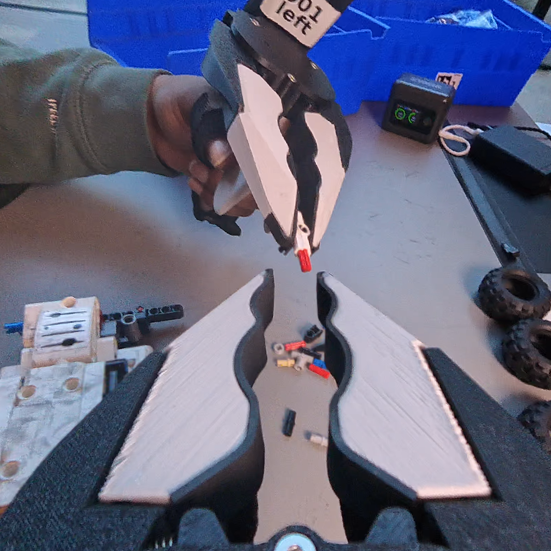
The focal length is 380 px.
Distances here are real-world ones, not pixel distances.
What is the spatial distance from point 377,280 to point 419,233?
8.7cm

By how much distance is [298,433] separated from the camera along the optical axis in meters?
0.23

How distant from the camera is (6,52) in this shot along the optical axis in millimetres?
314

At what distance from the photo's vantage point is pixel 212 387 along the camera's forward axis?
0.08 metres

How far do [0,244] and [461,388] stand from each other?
1.199 ft

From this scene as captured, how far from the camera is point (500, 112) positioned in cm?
59.5

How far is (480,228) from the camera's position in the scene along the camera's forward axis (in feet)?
1.28

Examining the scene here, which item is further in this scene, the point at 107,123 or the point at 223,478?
the point at 107,123

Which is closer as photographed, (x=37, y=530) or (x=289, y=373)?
(x=37, y=530)

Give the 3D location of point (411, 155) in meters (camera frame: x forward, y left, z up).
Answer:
(0.483, -0.175, 0.148)

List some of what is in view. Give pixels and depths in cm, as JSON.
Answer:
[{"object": "like label", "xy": [300, 6], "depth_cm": 23.5}]

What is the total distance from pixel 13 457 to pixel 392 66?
594 mm

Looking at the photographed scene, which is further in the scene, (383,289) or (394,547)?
(383,289)

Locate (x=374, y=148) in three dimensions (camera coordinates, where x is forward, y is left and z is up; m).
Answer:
(0.487, -0.128, 0.157)

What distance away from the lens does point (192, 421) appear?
0.07 metres

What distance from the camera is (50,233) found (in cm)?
34.1

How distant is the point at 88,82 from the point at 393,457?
0.32 m

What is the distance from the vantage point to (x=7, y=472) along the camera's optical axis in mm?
132
